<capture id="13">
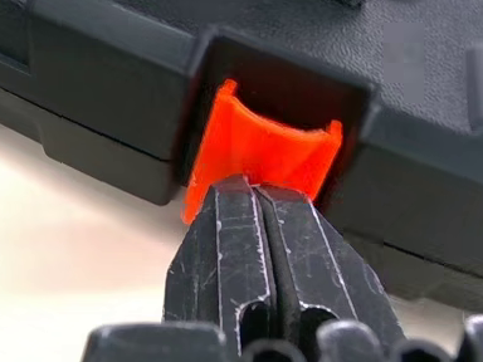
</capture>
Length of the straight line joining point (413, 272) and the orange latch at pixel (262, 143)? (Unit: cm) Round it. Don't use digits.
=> six centimetres
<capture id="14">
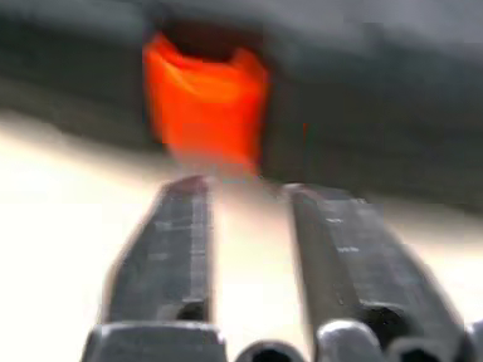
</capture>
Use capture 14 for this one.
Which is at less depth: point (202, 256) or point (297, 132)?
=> point (202, 256)
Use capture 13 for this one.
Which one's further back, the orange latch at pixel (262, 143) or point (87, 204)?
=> point (87, 204)
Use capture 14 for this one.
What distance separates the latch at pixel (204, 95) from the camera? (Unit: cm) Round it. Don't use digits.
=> fourteen centimetres
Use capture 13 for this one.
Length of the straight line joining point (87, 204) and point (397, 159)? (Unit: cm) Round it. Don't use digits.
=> nine centimetres
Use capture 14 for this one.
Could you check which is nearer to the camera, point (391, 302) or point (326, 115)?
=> point (391, 302)
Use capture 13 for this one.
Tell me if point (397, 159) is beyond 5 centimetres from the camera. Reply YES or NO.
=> YES
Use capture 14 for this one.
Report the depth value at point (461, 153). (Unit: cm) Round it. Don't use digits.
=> fourteen centimetres
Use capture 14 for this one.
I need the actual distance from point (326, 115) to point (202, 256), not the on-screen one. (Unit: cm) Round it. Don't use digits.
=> eight centimetres
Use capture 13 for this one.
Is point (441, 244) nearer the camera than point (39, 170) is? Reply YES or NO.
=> YES
